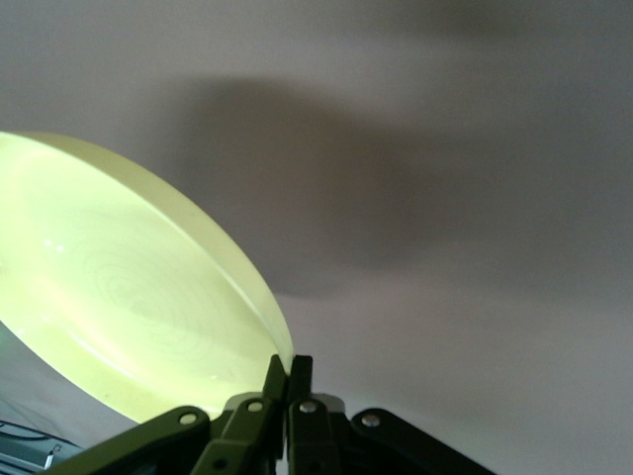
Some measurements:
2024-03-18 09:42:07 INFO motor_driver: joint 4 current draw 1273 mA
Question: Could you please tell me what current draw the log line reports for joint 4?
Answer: The log line reports a current draw of 1273 mA for joint 4.

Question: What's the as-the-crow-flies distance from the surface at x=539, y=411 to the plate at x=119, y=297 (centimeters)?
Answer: 37.6 centimeters

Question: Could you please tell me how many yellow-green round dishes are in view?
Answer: There is one yellow-green round dish in view.

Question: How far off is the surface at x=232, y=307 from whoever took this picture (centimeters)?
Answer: 16.1 centimeters

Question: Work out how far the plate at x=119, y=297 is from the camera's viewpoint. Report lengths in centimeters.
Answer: 18.3 centimeters

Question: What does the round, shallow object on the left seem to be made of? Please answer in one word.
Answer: Plastic

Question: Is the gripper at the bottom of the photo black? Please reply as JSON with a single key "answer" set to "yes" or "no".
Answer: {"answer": "yes"}

